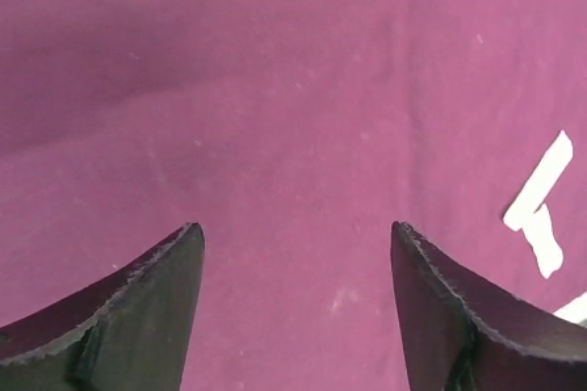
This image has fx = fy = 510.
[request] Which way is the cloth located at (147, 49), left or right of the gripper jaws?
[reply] Left.
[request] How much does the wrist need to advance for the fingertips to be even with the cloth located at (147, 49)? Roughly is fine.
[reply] 6 centimetres.
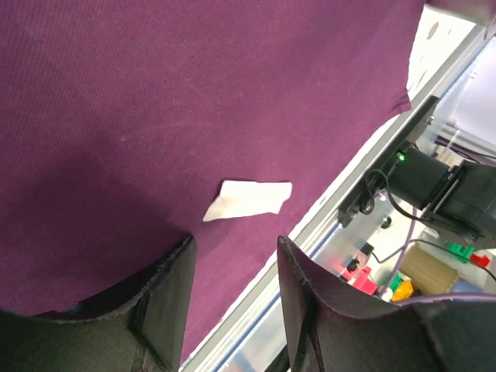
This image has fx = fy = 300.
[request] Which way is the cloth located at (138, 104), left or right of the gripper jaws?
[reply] Left.
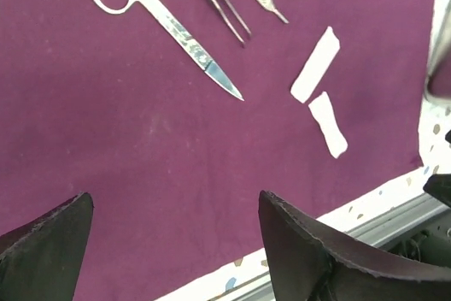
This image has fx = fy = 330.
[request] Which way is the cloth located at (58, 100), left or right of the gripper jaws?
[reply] Left.
